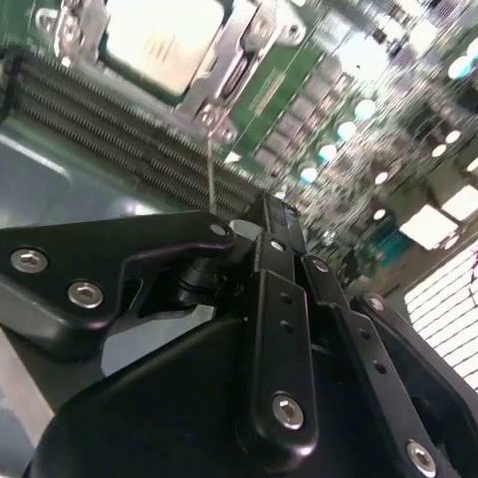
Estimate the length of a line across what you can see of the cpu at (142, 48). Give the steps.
Actual span ≈ 4.6 cm
Edge pixels: (106, 48), (209, 48)
Span in pixels = 209 − 106 = 103 px
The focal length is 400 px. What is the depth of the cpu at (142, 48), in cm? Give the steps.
Distance from the camera = focal length × actual span / span in pixels = 400 × 4.6 / 103 = 17.9 cm
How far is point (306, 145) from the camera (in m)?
0.201
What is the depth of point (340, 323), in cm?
9.4
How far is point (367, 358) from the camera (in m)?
0.084
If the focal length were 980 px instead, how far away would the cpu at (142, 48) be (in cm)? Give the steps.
Distance from the camera = focal length × actual span / span in pixels = 980 × 4.6 / 103 = 43.8 cm
